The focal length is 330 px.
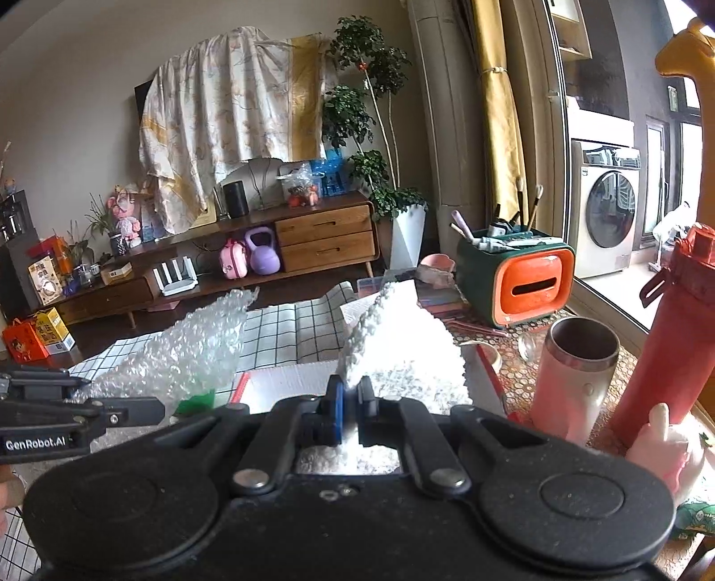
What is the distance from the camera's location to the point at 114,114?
1.47 metres

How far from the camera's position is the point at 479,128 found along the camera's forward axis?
1.42 metres

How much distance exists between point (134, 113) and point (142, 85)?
19.5 cm

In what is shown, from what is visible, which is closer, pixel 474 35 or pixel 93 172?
pixel 474 35

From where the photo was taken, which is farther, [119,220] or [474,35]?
[119,220]

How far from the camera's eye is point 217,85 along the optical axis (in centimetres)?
146.8

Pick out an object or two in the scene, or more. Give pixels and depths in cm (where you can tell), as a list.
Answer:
- red bottle (660, 349)
- pink plush (660, 452)
- green-orange organizer (519, 276): 48.0 cm
- steel cup (576, 371): 26.0 cm
- white fuzzy cloth (402, 353)

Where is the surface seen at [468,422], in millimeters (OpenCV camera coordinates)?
(30, 30, 79)

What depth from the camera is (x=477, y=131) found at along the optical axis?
1.43 m

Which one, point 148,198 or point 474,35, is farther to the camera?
point 148,198

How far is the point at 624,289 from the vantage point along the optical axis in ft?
4.79

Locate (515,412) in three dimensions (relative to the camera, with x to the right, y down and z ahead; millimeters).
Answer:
(208, 136, 369)

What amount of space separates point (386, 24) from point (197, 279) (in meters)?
1.91

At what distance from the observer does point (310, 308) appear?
709 millimetres

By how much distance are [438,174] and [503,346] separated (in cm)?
142.5

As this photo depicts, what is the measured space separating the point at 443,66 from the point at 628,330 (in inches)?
58.94

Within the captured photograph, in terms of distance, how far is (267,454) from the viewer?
0.06 meters

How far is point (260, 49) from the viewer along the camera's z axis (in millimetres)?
1417
